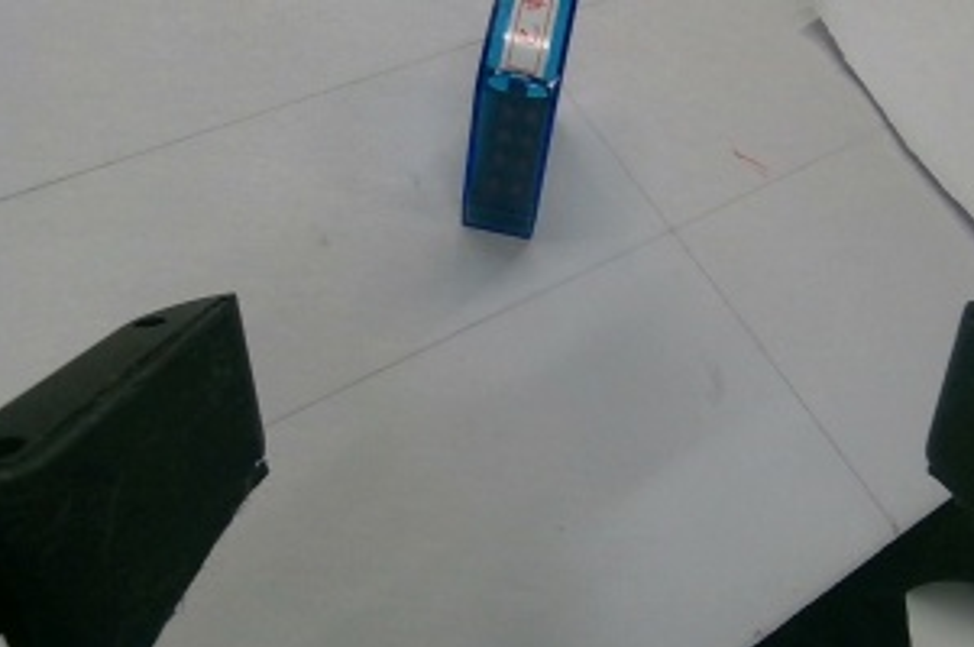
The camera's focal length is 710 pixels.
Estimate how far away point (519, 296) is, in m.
0.196
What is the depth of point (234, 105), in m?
0.207
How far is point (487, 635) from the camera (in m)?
0.160
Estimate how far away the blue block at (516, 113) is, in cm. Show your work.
Real size ~ 1.8 cm
Edges: (474, 105), (551, 120)
Size in the image = sqrt((551 - 474)**2 + (120 - 105)**2) = 78 px
Distance = focal length * real size / size in the image = 710 * 1.8 / 78 = 16.4 cm
